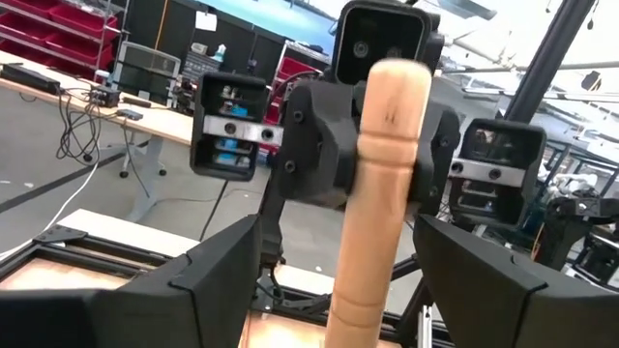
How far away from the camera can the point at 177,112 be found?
2375mm

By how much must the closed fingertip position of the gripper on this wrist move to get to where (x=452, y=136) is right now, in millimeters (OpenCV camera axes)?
(59, -39, 45)

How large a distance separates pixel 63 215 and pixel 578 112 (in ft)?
21.113

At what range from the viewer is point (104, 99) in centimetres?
183.5

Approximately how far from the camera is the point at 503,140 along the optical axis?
0.173 metres

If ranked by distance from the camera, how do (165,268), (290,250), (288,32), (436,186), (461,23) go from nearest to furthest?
(165,268) < (436,186) < (290,250) < (461,23) < (288,32)

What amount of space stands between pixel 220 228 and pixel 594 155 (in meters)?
5.512

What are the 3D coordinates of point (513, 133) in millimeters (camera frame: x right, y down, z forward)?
(110, -23, 170)

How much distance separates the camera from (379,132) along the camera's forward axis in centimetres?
8.5

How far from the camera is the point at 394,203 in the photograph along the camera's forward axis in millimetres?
89

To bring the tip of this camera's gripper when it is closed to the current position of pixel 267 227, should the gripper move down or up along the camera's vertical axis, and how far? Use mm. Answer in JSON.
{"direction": "down", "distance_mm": 74}

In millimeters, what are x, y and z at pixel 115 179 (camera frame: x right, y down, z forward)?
(-1710, 22, 2703)

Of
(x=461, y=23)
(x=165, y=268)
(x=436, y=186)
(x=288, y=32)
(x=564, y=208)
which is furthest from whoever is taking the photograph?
(x=288, y=32)

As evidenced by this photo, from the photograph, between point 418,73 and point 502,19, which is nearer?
point 418,73

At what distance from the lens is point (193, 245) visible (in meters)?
0.737

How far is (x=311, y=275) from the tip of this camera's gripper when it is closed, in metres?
0.715

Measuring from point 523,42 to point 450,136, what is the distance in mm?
4878

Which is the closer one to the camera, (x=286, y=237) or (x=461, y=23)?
(x=286, y=237)

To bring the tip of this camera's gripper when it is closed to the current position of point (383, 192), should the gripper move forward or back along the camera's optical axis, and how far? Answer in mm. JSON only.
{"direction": "back", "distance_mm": 22}

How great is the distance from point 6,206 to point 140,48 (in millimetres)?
1561

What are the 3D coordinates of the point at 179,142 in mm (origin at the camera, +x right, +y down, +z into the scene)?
(-772, -199, 1815)

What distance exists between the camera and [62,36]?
4017mm

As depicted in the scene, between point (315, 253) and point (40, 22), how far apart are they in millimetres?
4513

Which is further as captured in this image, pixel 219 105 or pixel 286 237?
pixel 286 237

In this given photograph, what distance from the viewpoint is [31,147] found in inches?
106.29

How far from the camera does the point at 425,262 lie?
3.86 inches

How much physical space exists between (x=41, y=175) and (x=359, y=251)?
3.088 meters
